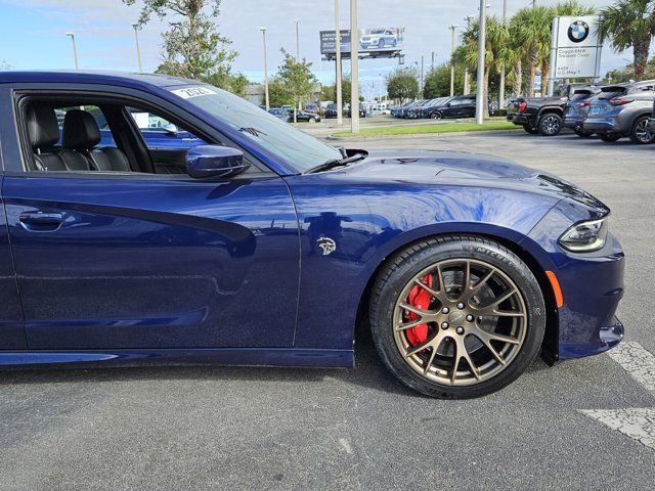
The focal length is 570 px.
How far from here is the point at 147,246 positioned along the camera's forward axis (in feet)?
8.36

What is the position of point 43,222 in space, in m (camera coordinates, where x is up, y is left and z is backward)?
(0.10, 1.29, -2.56)

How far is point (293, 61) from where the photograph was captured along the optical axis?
4822 cm

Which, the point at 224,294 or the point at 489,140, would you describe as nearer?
the point at 224,294

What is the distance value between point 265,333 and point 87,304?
0.84 metres

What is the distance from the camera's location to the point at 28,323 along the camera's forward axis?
2680 mm

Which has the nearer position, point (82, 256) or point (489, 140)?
point (82, 256)

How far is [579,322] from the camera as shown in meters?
2.62

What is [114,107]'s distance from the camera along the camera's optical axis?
11.7 ft

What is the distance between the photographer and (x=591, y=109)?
14.9 metres

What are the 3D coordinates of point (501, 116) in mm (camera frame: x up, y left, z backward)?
(8432, -11365, -36844)

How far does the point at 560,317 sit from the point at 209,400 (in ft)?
5.66

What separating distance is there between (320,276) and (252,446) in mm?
789

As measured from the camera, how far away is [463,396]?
106 inches

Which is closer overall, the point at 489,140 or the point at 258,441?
the point at 258,441

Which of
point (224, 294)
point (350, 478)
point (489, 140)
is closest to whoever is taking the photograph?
point (350, 478)

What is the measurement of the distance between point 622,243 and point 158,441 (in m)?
4.71

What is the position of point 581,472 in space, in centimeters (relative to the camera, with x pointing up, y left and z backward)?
(-88, -98, -219)

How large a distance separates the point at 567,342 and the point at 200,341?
173 cm

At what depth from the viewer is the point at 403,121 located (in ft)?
138

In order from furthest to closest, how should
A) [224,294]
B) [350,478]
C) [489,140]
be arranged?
[489,140], [224,294], [350,478]

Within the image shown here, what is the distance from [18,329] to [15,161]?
2.63ft

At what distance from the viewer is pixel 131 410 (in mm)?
2729
